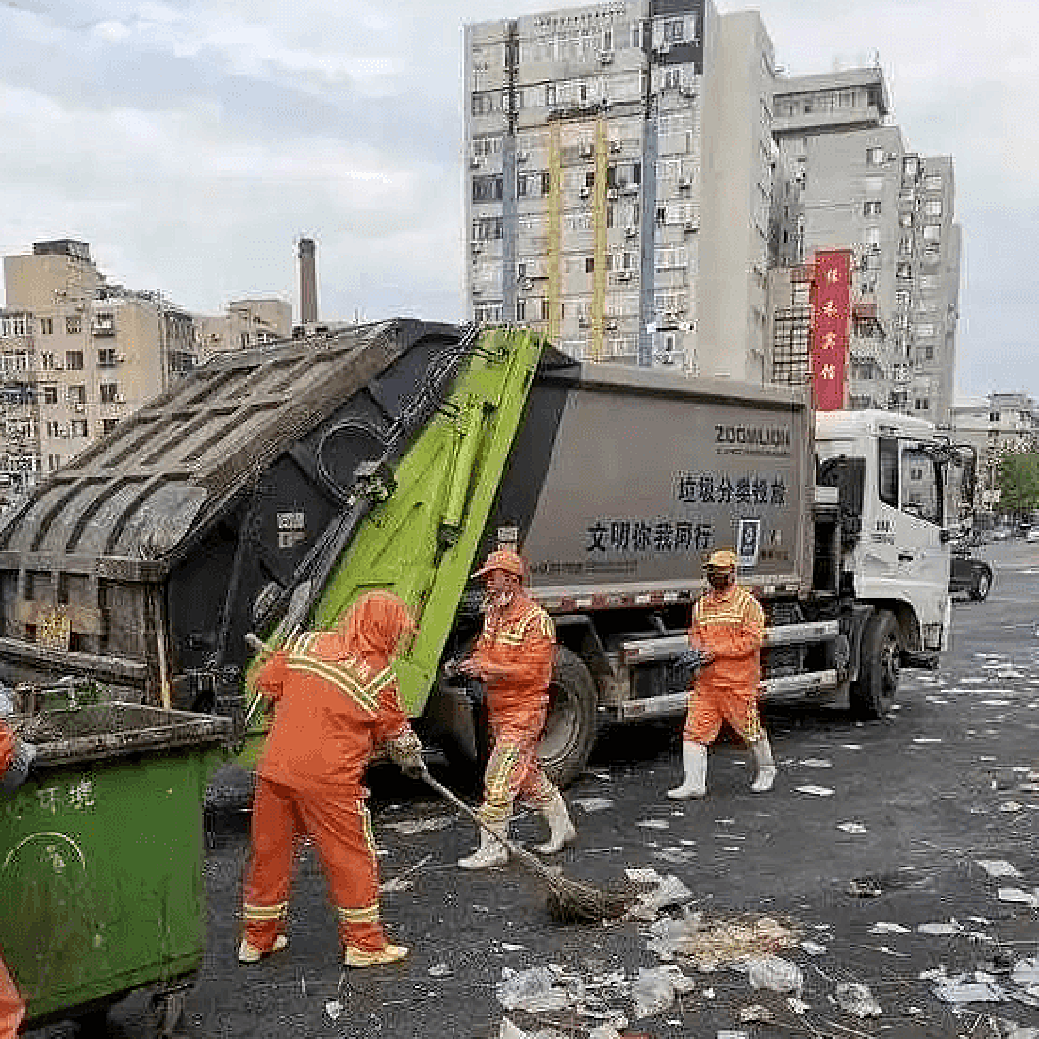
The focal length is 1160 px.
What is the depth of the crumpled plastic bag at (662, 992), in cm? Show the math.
Endpoints: (631, 989), (693, 989)
Real span ~ 20.3 cm
Span in the image = 693 - 631 = 62 px
Distance from the camera = focal length * real span / span in the image = 1160 * 20.3 / 62 = 379.8 cm
